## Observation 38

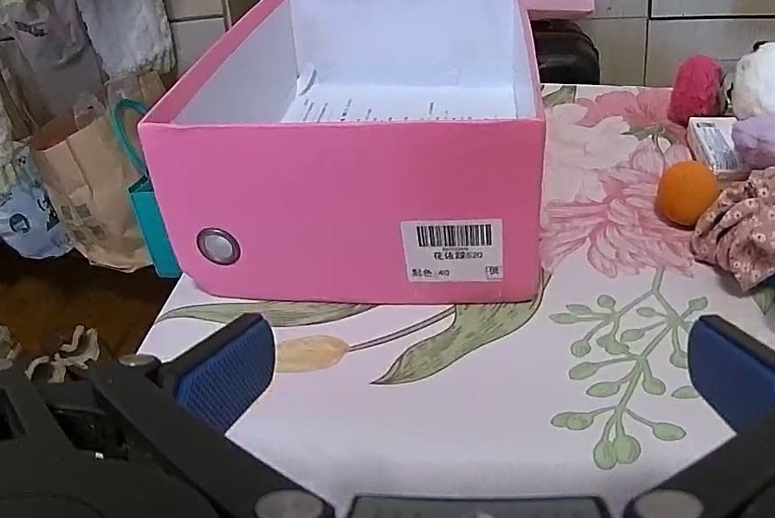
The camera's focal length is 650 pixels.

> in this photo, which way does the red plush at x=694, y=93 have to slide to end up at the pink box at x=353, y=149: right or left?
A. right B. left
B. left
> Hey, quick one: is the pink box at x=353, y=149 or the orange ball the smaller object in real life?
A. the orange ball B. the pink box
A. the orange ball
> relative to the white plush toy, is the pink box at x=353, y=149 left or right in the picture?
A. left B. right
A. left
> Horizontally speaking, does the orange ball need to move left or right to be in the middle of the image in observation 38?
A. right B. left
B. left
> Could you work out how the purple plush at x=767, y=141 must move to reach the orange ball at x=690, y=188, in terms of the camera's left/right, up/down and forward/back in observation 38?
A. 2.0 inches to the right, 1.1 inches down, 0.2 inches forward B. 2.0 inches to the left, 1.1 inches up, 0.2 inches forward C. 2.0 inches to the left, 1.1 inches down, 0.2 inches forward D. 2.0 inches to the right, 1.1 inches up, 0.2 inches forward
C. 2.0 inches to the left, 1.1 inches down, 0.2 inches forward
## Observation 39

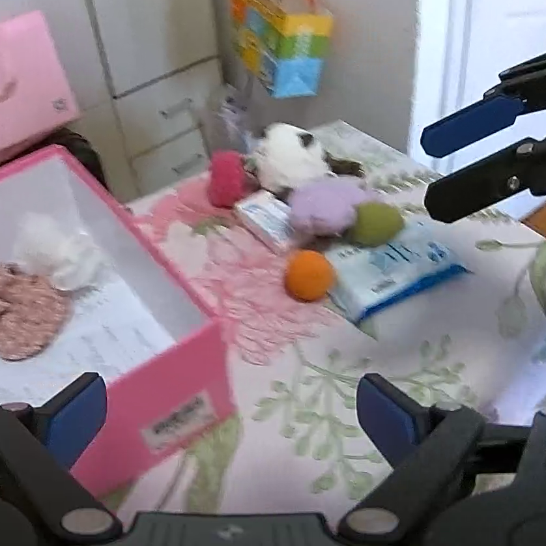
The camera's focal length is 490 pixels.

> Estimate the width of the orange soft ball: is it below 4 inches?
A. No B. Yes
B. Yes
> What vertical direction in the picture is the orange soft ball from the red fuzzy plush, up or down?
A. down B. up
A. down
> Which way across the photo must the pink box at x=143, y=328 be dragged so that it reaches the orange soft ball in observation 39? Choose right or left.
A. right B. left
A. right
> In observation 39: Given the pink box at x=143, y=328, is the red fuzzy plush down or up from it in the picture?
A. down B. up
B. up
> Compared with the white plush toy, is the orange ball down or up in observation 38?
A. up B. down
B. down
